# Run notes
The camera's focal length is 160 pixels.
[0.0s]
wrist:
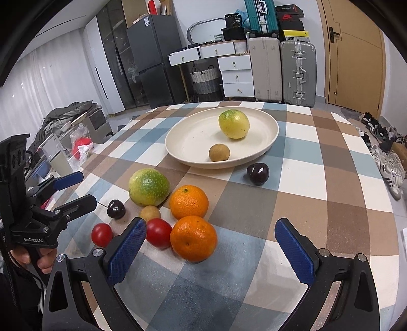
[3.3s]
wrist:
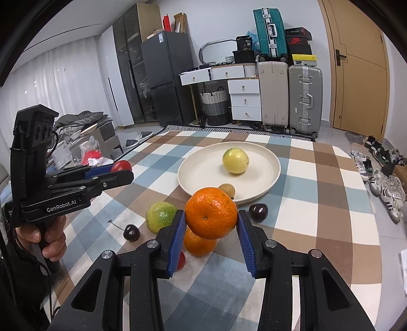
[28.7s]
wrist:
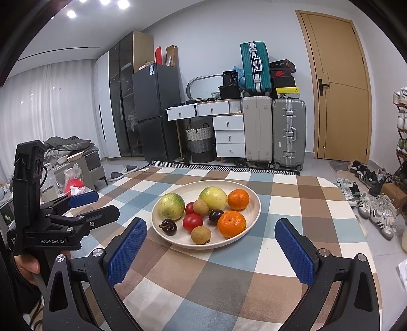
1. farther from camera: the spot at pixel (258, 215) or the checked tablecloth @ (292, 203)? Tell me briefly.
The checked tablecloth @ (292, 203), I'd say.
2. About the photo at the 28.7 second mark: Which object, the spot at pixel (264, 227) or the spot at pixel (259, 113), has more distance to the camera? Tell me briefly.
the spot at pixel (259, 113)
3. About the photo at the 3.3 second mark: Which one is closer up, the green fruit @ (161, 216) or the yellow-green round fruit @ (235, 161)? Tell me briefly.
Closer: the green fruit
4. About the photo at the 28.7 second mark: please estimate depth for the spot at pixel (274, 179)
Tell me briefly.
0.389 m, roughly.
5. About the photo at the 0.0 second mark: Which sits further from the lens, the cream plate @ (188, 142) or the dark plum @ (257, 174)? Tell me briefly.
I think the cream plate.
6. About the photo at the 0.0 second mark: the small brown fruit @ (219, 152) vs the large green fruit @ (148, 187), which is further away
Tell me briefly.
The small brown fruit, I'd say.
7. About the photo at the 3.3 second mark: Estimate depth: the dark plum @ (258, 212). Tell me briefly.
0.203 m from the camera.
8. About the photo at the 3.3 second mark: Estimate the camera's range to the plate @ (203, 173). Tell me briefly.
Estimated at 0.323 m.
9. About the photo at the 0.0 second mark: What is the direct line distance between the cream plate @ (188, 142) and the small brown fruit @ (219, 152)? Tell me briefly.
Around 0.097 m, point to point.
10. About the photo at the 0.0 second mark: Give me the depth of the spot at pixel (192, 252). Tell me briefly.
About 0.114 m.
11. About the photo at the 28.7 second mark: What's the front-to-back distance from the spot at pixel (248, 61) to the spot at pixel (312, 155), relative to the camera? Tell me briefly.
0.524 m more distance.
